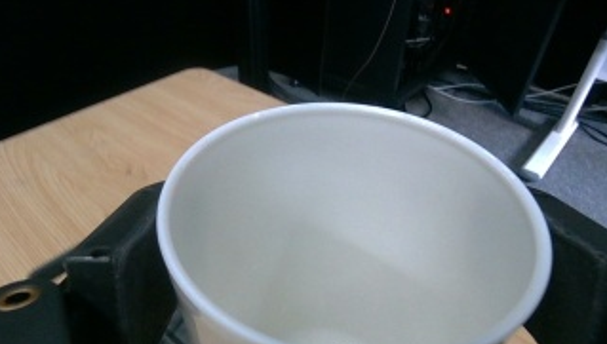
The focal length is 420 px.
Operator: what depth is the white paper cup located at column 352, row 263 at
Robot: Its depth is about 5.2 in.
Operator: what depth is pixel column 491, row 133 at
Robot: Its depth is about 63.3 in.
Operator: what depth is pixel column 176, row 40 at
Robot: Its depth is about 47.8 in.
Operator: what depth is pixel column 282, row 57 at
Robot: Its depth is about 58.9 in.
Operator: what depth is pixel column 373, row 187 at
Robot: Its depth is about 4.5 in.
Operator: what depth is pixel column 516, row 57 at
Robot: Its depth is about 57.5 in.
